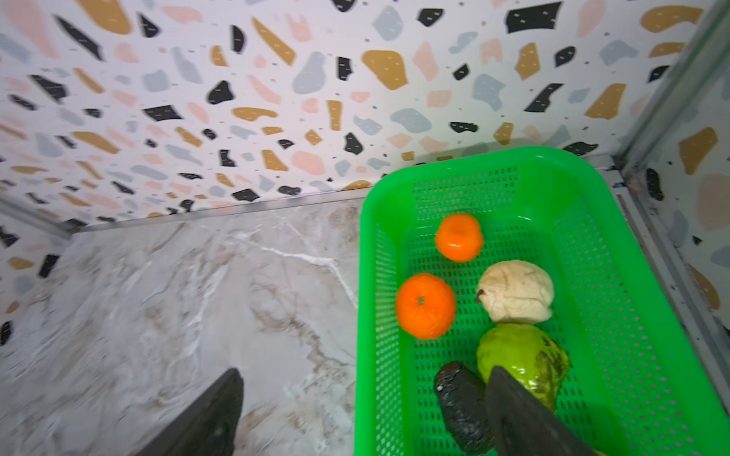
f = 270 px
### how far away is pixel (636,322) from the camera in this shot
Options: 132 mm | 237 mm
237 mm

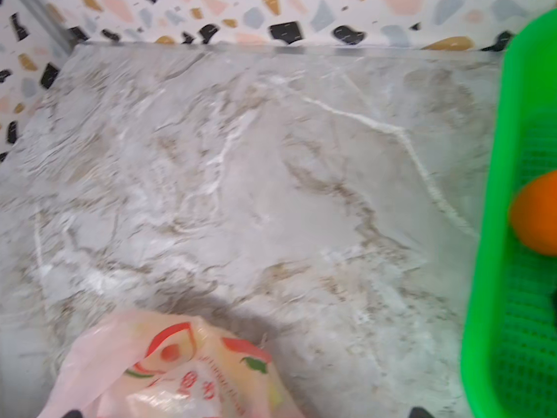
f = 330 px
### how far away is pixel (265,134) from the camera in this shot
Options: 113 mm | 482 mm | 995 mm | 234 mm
482 mm

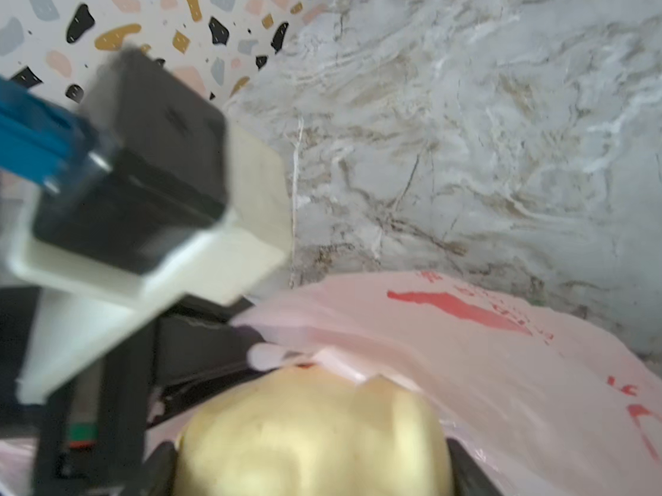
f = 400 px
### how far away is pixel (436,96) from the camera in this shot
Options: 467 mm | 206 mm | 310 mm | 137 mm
467 mm

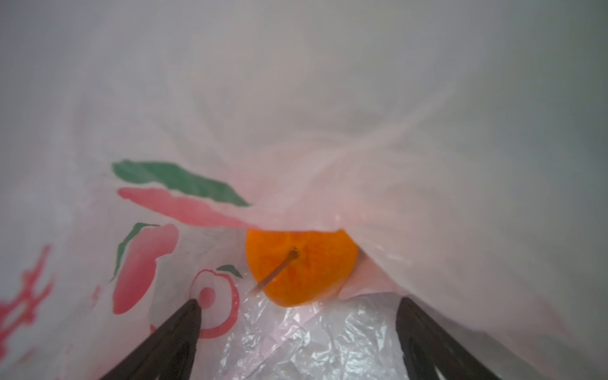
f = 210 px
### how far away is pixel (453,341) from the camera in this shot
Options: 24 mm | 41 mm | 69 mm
69 mm

